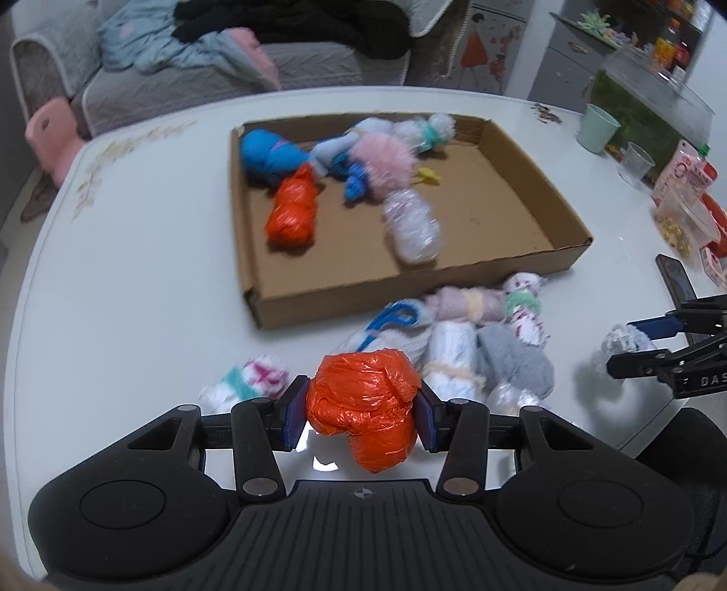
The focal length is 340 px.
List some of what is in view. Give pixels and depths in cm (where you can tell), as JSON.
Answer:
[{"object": "shallow cardboard box", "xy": [522, 177], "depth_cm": 34.7}, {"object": "green cup", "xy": [597, 127], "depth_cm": 45.6}, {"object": "pink chair", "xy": [49, 132]}, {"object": "pink pompom", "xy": [386, 159], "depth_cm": 29.3}, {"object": "clear cup", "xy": [636, 162]}, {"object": "blue sock roll", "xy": [268, 154], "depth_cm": 28.6}]

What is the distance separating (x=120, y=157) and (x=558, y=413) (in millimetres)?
584

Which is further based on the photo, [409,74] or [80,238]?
[409,74]

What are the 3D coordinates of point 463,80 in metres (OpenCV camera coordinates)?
(0.479, -1.088, 1.308)

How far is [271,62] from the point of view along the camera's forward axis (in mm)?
822

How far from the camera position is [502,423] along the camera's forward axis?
9.6cm

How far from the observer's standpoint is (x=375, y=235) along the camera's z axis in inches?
11.80

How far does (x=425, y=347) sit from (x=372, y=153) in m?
0.19

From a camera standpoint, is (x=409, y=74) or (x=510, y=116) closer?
(x=510, y=116)

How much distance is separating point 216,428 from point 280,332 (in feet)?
0.51

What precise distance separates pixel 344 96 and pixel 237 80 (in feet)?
2.18

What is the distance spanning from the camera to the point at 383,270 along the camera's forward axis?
279 mm

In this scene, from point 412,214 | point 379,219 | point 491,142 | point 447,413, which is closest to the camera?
point 447,413

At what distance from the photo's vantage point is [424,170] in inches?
13.69

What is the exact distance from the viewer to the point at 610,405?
240 mm

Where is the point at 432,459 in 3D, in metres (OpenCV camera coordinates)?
(0.047, 0.101, 0.210)

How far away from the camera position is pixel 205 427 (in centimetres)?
9.1

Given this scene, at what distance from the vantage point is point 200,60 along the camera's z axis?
75.1 cm
